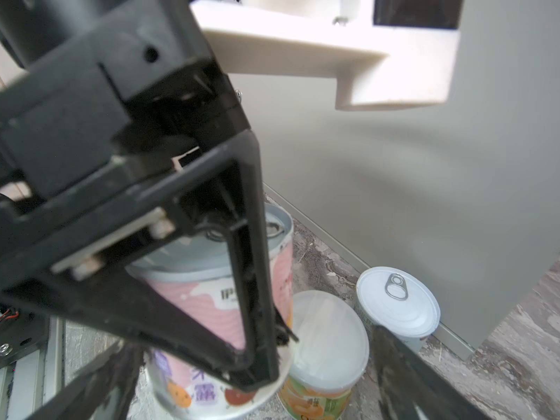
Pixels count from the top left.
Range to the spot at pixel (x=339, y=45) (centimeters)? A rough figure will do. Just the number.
7
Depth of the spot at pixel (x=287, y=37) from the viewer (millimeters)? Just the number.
66
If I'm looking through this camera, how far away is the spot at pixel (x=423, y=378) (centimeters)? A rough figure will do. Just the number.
7
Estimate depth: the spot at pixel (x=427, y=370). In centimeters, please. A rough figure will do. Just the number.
7
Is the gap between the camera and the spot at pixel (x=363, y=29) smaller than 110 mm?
yes
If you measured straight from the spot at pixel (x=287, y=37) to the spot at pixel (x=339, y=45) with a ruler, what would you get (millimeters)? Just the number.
17
